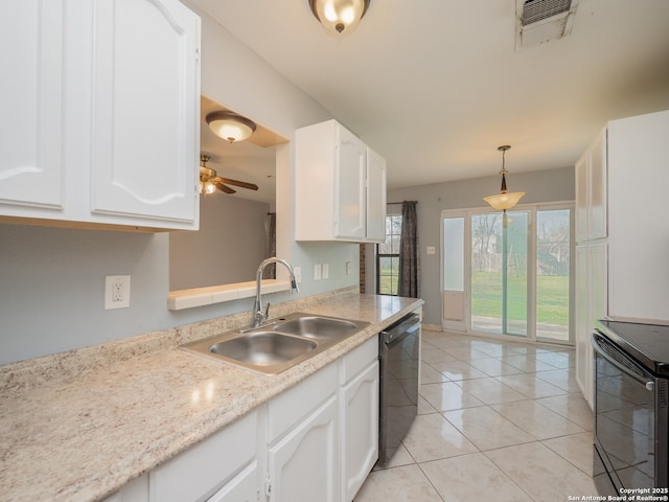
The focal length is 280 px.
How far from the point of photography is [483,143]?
10.2 feet

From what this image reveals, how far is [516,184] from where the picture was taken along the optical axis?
4273mm

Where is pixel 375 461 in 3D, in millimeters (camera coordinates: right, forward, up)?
(249, 1710, -1270)

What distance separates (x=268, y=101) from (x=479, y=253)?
4014 mm

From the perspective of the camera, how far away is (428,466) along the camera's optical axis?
181cm

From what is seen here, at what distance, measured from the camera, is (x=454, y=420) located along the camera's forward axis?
7.52 ft

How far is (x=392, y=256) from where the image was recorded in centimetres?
537

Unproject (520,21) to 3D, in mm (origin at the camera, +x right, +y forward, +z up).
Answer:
(960, 1467, 1187)

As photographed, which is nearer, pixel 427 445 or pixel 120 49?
pixel 120 49

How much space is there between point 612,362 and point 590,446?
1.04m

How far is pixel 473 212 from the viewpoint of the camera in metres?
4.55

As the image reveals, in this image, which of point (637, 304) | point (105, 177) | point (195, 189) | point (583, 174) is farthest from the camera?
point (583, 174)

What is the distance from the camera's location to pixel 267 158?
3.57 metres

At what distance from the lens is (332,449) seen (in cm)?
126

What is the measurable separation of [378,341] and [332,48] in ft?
5.77

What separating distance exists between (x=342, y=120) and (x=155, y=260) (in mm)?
2055

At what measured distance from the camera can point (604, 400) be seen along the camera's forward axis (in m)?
1.50

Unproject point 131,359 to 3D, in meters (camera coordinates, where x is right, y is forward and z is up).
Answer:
(-0.80, 1.12, -0.43)

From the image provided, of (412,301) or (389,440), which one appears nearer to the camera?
(389,440)

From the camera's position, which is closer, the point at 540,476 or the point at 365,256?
the point at 540,476

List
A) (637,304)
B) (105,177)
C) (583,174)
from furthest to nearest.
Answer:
(583,174) → (637,304) → (105,177)

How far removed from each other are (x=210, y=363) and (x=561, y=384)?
11.3 ft

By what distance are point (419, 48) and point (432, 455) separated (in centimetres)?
259
